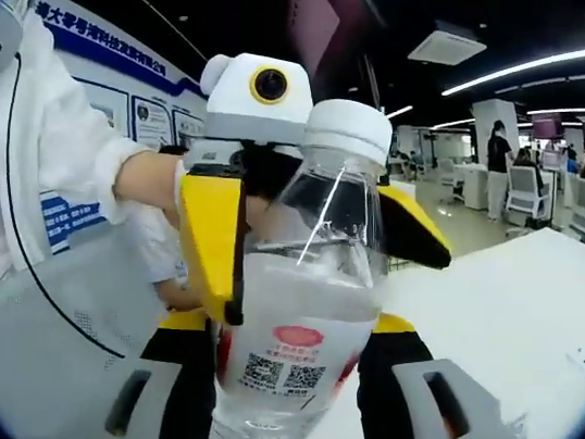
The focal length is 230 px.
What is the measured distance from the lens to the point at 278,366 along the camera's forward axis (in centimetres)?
6.3

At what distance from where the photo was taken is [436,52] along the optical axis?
2.06 m

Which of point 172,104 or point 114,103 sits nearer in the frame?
point 114,103

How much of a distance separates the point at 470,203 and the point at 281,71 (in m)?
4.38

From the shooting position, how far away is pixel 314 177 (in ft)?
0.25

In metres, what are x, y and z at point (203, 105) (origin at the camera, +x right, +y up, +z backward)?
(-1.451, 1.866, -3.239)

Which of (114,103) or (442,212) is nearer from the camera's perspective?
(114,103)

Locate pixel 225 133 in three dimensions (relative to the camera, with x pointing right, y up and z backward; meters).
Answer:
(-0.044, 0.057, -0.139)

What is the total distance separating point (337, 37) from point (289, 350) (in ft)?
1.76

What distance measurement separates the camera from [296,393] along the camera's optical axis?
0.07 meters

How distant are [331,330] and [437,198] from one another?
16.319 feet

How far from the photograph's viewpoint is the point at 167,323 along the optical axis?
8.1 centimetres

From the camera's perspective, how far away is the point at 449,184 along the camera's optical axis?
388.1cm

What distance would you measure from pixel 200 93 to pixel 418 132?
15.540 feet

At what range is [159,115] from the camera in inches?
78.99

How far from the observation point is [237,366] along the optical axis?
0.07m

